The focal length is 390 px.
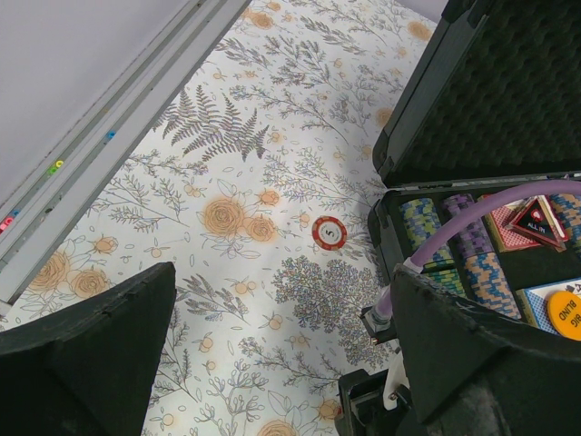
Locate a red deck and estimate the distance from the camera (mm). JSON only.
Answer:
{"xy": [506, 236], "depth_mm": 418}

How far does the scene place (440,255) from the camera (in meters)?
0.38

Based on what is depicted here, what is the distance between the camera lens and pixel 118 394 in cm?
9.8

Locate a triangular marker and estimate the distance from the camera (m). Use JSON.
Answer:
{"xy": [535, 218], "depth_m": 0.429}

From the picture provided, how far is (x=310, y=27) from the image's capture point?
22.00 inches

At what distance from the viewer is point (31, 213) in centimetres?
39.1

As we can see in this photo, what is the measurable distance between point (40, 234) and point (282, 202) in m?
0.24

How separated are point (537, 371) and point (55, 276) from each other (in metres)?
0.38

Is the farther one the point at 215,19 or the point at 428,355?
the point at 215,19

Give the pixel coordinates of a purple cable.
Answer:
[487, 205]

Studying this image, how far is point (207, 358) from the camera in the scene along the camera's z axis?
0.35m

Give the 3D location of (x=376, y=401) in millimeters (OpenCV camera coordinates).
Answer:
(55, 117, 248)

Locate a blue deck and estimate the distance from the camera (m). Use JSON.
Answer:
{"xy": [546, 297], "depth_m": 0.394}

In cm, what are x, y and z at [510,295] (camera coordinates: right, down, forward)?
(21.5, 7.6, 37.9)

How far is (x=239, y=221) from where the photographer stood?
1.351 ft

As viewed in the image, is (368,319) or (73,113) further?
(73,113)

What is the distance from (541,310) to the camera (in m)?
0.39

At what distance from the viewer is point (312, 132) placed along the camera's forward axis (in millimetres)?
484

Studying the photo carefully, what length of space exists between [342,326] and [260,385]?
0.10 metres

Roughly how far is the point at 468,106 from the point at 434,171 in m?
0.09

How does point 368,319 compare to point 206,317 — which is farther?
point 206,317
